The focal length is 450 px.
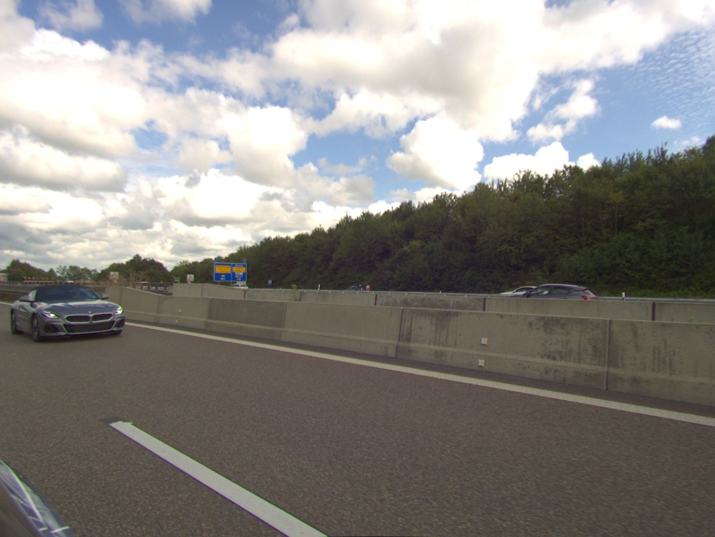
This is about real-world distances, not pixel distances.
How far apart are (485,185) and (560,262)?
2136 centimetres

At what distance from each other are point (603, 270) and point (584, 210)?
7551 millimetres

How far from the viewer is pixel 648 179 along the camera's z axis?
49.1 metres

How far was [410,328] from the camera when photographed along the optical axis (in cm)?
787

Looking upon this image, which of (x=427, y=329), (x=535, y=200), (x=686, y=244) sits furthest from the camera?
(x=535, y=200)

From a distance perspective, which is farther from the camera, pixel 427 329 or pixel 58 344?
pixel 58 344

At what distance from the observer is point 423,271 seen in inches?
2607

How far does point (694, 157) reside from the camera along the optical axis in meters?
45.8

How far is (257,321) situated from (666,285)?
1719 inches

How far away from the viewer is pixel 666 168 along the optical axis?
4742cm

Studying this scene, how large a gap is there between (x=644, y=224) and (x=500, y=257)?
1912 cm

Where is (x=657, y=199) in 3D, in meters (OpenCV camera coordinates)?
(30.72, -6.85, 44.24)

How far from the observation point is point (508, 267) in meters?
58.1

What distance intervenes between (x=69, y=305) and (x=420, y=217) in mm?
67498

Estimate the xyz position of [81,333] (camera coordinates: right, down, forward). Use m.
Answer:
(-7.52, 1.73, 12.55)

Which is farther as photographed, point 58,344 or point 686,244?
point 686,244

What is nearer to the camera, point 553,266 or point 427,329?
point 427,329

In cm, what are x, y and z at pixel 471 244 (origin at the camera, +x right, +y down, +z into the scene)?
(1760, -364, 6796)

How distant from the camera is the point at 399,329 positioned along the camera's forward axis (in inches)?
318

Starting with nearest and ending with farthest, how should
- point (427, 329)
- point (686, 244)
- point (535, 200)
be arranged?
point (427, 329) → point (686, 244) → point (535, 200)

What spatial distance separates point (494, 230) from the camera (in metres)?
60.6

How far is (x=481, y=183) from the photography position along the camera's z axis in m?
77.2

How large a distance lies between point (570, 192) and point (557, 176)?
791 centimetres
